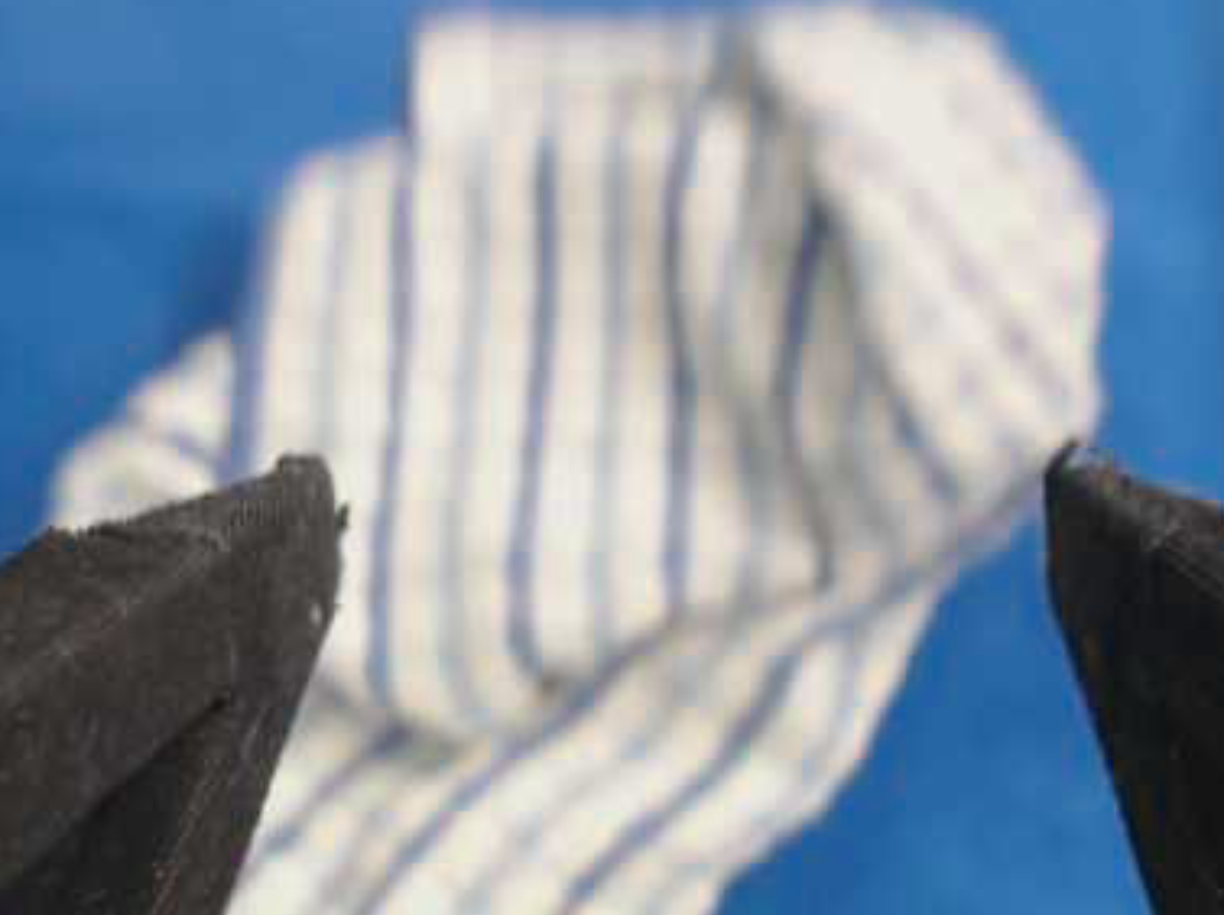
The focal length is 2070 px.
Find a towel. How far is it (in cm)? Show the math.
Position in the image: (686, 342)
Endpoints: (254, 275), (862, 756)
Size in pixels = √((862 - 254)² + (756 - 275)²) = 775 px
True size ≈ 14.9 cm
Distance from the camera = focal length · true size / size in pixels = 2070 · 14.9 / 775 = 39.8 cm
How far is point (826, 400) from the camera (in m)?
0.369
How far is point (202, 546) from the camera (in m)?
0.137
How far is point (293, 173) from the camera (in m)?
0.445
